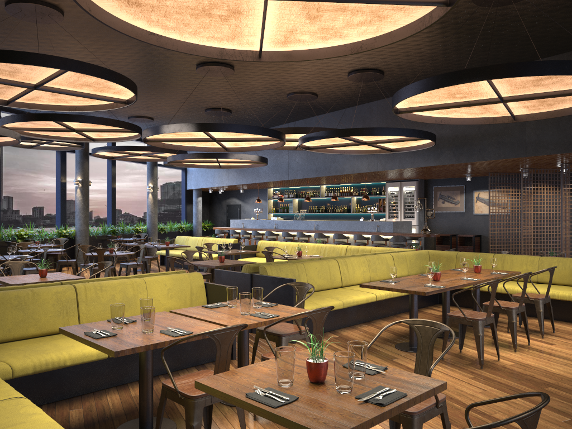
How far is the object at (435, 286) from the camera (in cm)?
574.5
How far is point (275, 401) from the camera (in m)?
2.265
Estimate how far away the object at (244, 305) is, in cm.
412.8
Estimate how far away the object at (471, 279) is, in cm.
638.2
